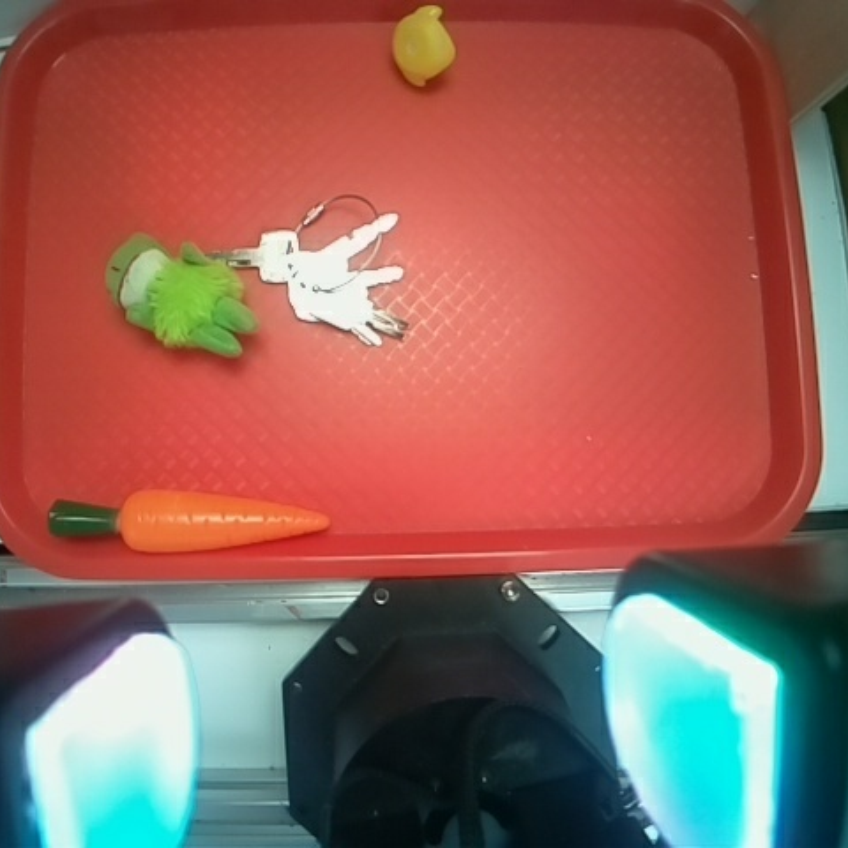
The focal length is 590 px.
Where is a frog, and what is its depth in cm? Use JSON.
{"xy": [179, 295], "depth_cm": 25.4}
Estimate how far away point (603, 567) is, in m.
0.28
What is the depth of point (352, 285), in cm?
28.8
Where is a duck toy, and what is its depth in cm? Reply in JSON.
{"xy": [421, 46], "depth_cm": 28.0}
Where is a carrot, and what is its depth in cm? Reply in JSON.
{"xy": [195, 518], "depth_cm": 26.3}
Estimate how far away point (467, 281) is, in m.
0.29
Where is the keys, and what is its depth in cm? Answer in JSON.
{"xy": [336, 285], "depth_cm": 28.7}
